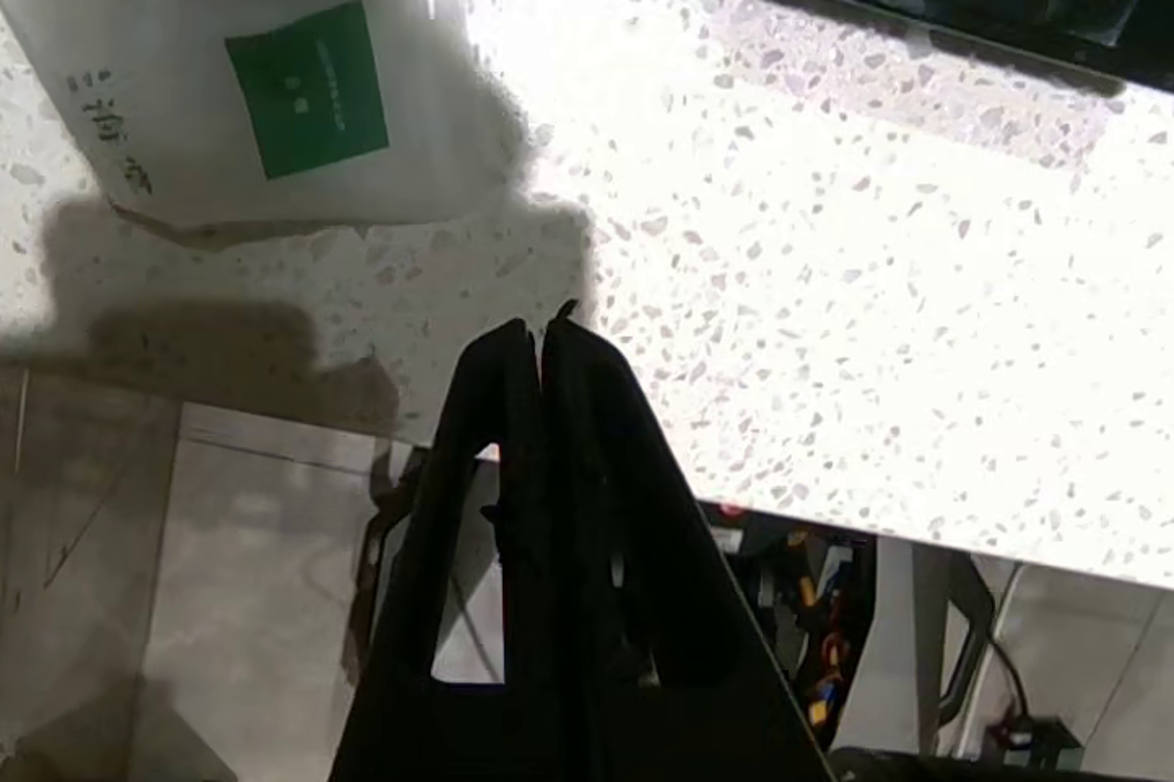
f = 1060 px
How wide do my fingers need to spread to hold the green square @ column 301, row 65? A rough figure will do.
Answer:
1 in
